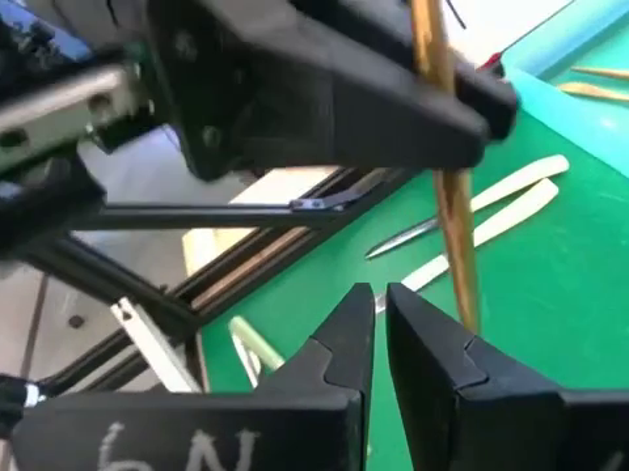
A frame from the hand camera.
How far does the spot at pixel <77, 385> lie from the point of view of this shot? Close to 23 in.
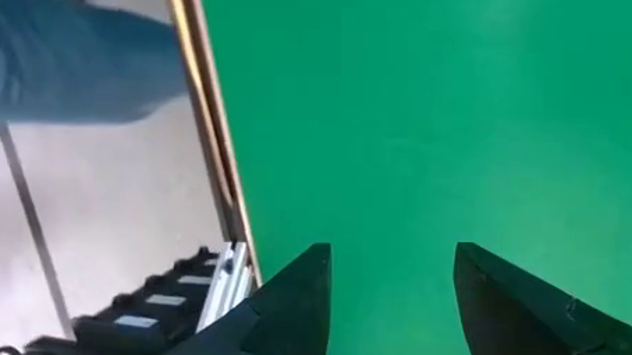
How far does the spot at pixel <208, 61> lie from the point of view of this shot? Close to 11 in.
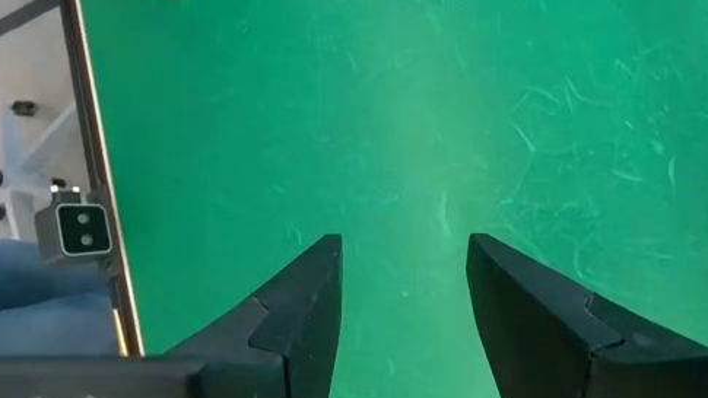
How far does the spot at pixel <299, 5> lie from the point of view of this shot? Close to 14 in.
